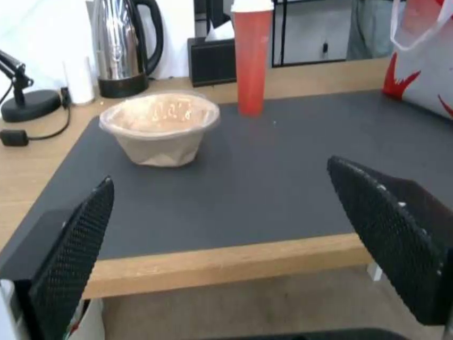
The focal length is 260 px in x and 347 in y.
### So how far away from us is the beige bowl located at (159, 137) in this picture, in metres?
0.384 metres

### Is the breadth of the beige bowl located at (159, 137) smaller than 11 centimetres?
No

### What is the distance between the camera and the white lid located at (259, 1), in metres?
0.513 metres

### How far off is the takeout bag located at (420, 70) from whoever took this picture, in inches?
20.8 inches

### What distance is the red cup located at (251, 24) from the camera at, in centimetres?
52.1 centimetres

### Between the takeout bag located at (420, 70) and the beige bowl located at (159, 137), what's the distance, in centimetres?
54.2 centimetres

